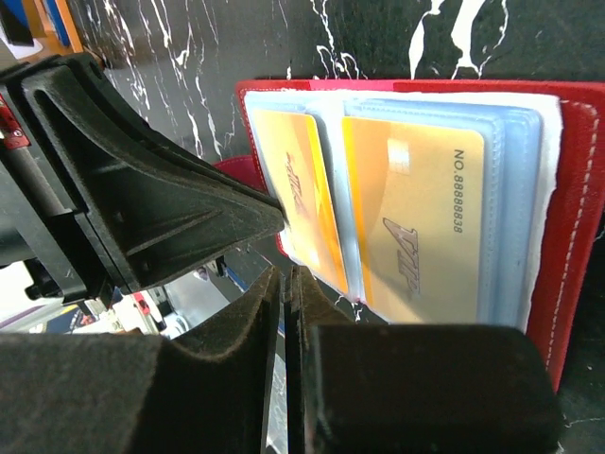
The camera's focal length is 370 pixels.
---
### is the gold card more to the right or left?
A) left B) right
B

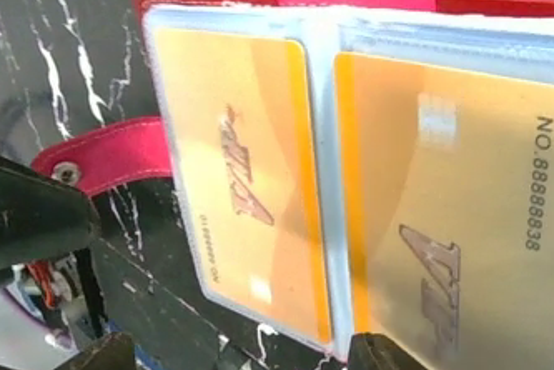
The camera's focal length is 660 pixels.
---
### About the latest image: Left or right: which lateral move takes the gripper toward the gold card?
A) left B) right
B

